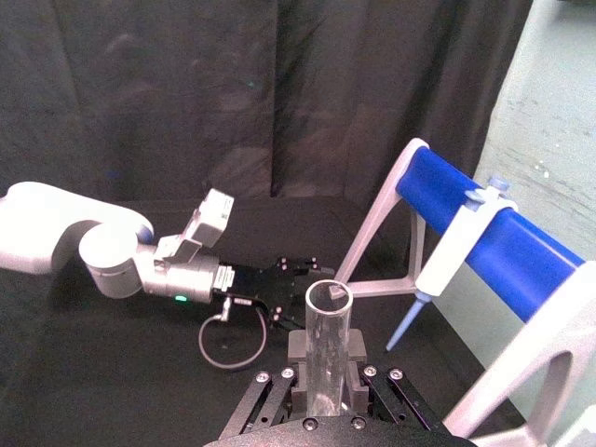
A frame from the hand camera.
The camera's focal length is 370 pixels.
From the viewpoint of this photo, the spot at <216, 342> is 50.4 cm away.
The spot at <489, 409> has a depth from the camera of 33.0 cm.
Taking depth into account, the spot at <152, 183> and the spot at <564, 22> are 85.1 cm apart.
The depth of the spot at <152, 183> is 80.1 cm.
